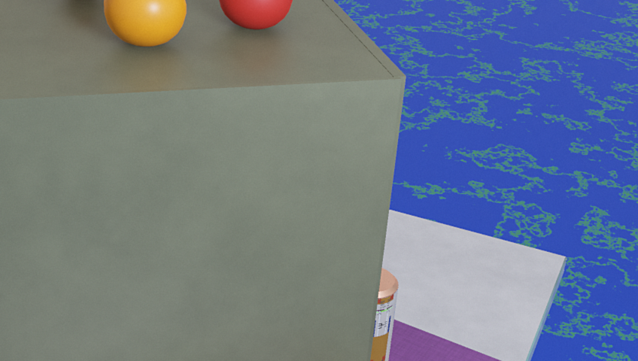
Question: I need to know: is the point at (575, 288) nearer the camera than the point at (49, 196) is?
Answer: No.

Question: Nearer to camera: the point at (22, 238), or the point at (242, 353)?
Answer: point at (22, 238)

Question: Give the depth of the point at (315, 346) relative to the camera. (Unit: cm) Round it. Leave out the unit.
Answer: 86

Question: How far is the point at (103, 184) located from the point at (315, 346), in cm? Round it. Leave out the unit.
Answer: 24

